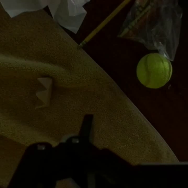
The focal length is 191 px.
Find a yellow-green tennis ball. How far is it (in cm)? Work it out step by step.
Location: (154, 70)
Endpoints: (141, 83), (166, 57)
Size in the image = sqrt((166 - 141)^2 + (83 - 57)^2) = 36 px
True size: about 6.1 cm
Distance = focal length * true size / size in the image = 191 * 6.1 / 36 = 32.4 cm
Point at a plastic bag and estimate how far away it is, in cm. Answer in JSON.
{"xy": [155, 31], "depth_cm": 30.2}
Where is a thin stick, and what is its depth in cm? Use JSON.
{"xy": [103, 24], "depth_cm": 33.1}
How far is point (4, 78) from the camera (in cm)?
33.3
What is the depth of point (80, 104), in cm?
38.0
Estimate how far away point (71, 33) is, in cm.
33.2
